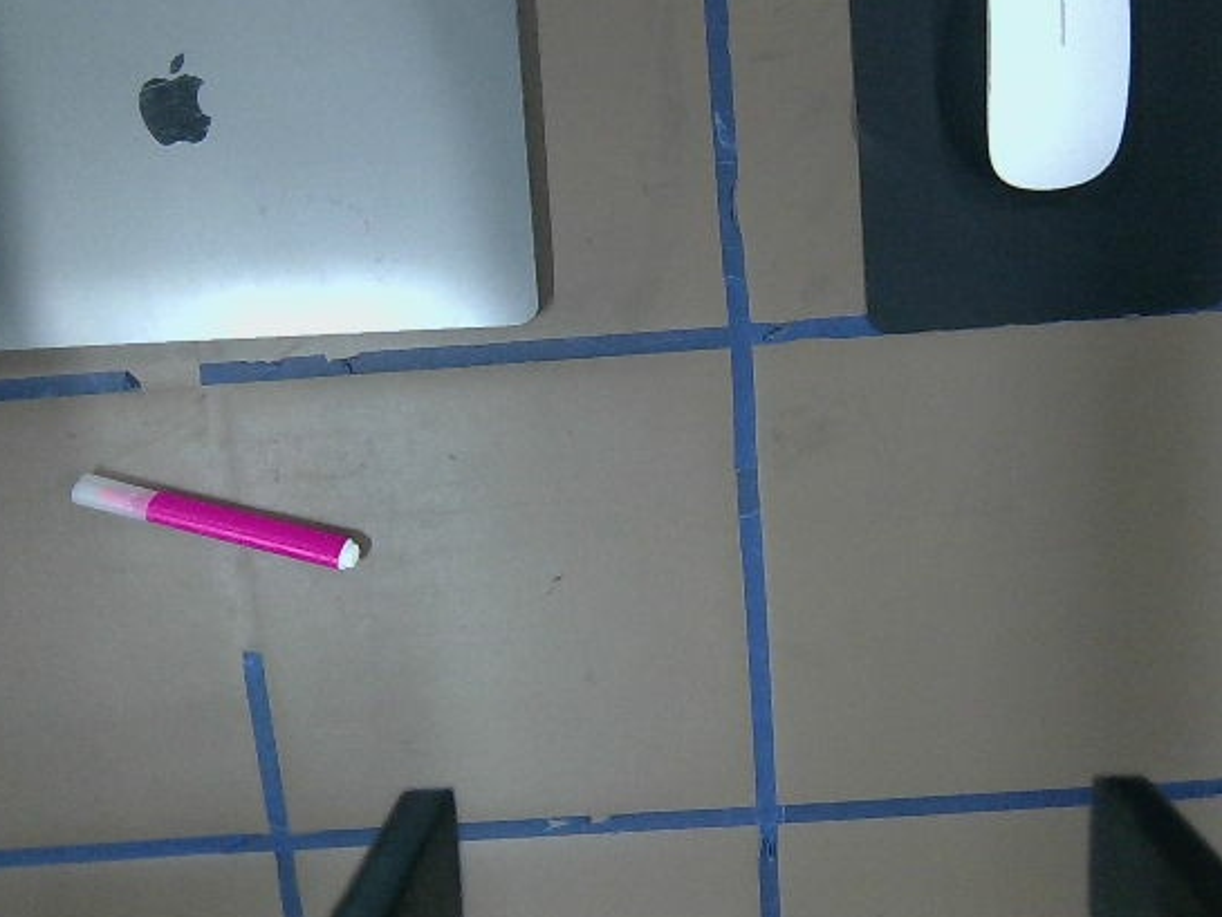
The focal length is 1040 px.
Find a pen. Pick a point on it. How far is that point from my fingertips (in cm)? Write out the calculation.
Where the fingertips would meet: pixel (767, 805), depth ≈ 16.0 cm
Pen: pixel (218, 523), depth ≈ 48.8 cm
Forward = object depth - fingertip depth = 48.8 - 16.0 = 32.8 cm
Right of the fingertips ≈ -23.3 cm
Down from the fingertips ≈ -1.4 cm
Total distance = √(forward² + right² + down²) = √(32.8² + (-23.3)² + (-1.4)²) = 40.3 cm
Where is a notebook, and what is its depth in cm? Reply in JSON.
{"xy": [241, 115], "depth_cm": 45.5}
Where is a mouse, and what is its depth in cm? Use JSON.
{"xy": [1061, 43], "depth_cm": 42.7}
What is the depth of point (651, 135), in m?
0.459
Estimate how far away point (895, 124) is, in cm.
45.7
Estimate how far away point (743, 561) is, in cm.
49.7
